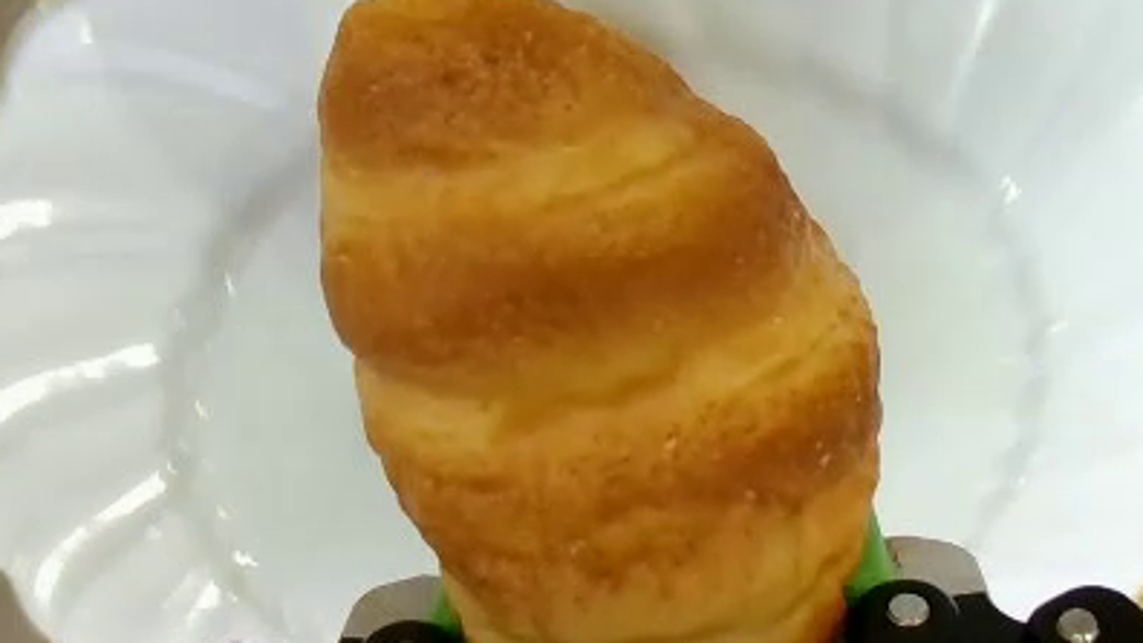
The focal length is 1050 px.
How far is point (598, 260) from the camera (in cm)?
9.2
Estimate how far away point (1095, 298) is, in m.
0.153
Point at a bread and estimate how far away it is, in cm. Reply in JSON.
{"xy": [613, 338], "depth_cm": 9.3}
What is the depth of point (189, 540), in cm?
16.8
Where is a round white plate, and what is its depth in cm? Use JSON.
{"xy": [977, 76], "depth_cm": 13.3}
